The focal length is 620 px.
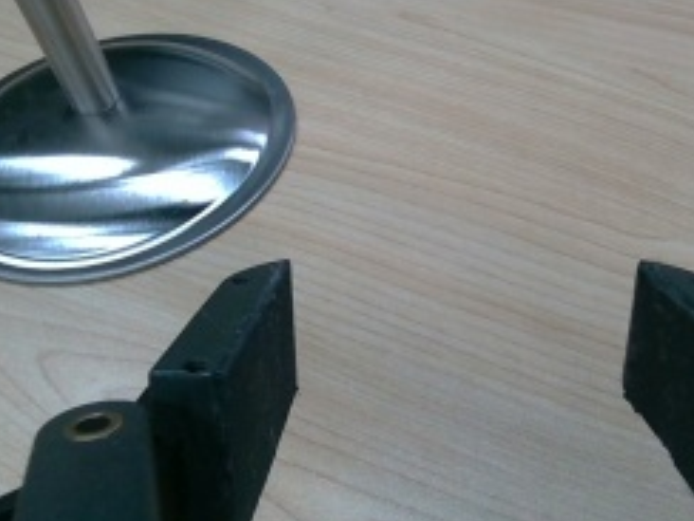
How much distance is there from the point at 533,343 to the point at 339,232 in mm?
78

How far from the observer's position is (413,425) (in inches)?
6.87

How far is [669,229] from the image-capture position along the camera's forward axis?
0.209 meters

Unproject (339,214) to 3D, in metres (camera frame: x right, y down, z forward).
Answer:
(-0.002, -0.017, 0.227)

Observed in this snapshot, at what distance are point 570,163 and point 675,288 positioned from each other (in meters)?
0.158

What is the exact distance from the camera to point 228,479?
74 millimetres

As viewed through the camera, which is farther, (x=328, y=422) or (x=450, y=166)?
(x=450, y=166)

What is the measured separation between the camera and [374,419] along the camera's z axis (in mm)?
177

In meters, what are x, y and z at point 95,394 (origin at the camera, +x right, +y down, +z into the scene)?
(-0.074, 0.040, 0.191)

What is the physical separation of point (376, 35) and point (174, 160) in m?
0.120

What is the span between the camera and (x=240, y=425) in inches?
3.04

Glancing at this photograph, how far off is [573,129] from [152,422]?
0.722 feet

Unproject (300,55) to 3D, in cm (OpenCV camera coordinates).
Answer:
(-2.1, -9.5, 29.2)

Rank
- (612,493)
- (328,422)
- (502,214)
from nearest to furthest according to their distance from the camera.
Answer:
(612,493) → (328,422) → (502,214)

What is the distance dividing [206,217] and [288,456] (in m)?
0.095

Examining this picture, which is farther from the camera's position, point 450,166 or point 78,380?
point 450,166

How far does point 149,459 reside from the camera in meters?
0.063

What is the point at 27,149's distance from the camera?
0.818 feet

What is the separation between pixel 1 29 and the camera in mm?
325

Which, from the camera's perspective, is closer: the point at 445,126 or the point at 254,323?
the point at 254,323

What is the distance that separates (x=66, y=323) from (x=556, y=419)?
15.6 cm

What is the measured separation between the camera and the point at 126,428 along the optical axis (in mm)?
68

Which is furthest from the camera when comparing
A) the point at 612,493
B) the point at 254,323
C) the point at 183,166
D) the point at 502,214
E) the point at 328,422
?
the point at 183,166
